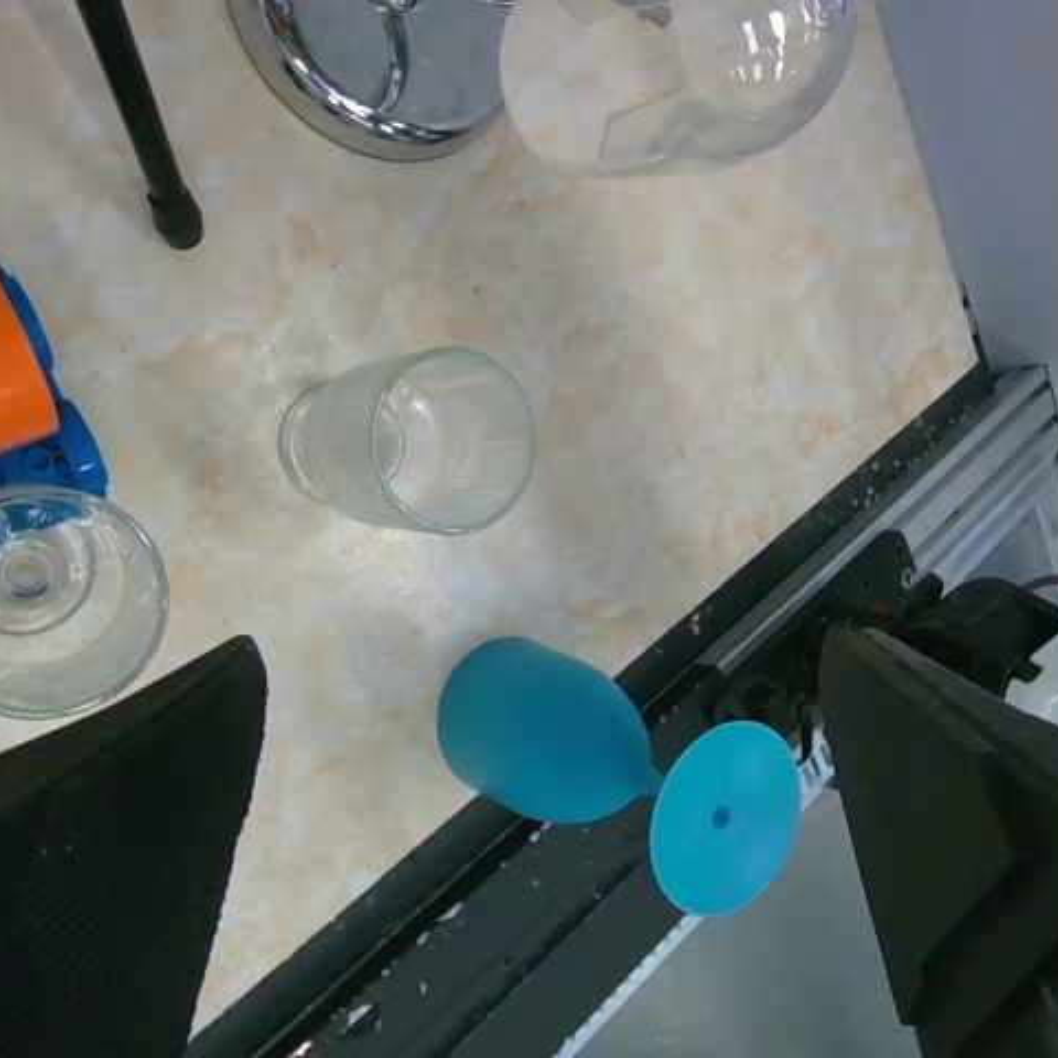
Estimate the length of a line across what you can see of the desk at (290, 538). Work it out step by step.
Actual span: about 37.8 cm
Edge pixels: (290, 113), (290, 951)
Span in the image = 951 - 113 = 838 px
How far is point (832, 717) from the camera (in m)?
0.144
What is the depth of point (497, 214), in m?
0.473
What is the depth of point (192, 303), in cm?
39.7
